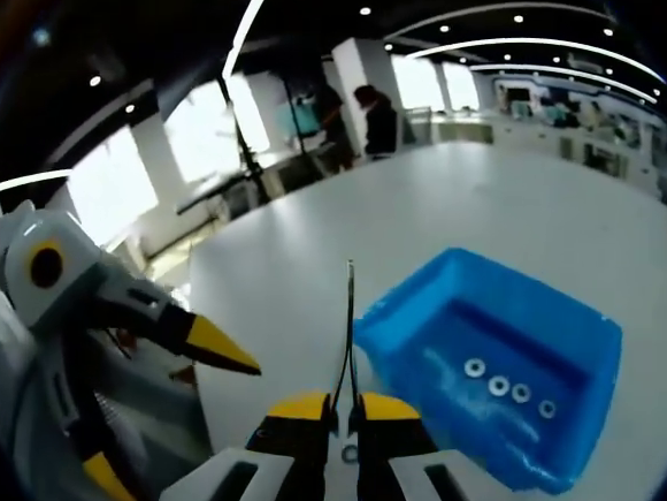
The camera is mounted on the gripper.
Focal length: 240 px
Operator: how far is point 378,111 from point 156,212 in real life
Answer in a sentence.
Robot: The real-world distance between point 156,212 and point 378,111 is approximately 361.1 cm.
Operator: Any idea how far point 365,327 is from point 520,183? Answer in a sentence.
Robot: A string stretched from point 365,327 to point 520,183 would measure 52.2 cm.
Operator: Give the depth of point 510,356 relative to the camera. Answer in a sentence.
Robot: Point 510,356 appears at a camera distance of 13.9 cm.
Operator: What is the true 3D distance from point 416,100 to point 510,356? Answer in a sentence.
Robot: distance from point 416,100 to point 510,356 is roughly 490.7 cm
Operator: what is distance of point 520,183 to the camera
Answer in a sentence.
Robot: Measured from the camera, point 520,183 is 41.7 cm away.
